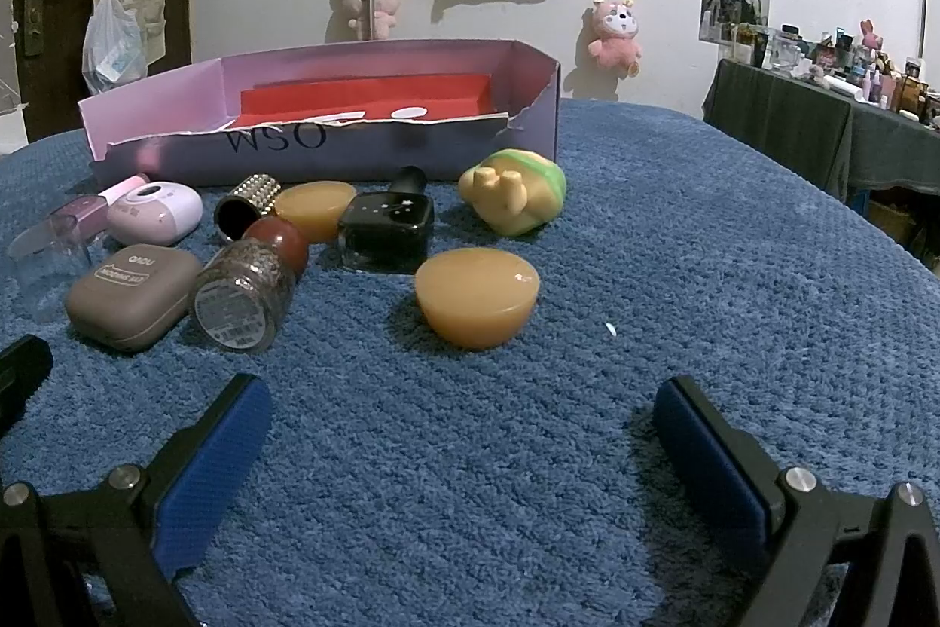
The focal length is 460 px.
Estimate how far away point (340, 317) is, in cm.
14.7
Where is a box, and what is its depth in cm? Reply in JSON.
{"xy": [141, 139], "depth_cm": 22.2}
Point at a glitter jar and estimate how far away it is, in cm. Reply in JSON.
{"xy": [241, 292], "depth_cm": 12.2}
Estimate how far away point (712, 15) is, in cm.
126.3
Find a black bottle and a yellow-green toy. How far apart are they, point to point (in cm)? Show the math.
Black bottle: at (383, 227), depth ≈ 16.5 cm
Yellow-green toy: at (517, 191), depth ≈ 18.0 cm
Difference in the image plane ≈ 5.2 cm
Depth difference = 18.0 - 16.5 = 1.5 cm
Total distance = √(difference in the image plane² + depth difference²) = √(5.2² + 1.5²) = 5.4 cm
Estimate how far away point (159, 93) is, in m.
0.320
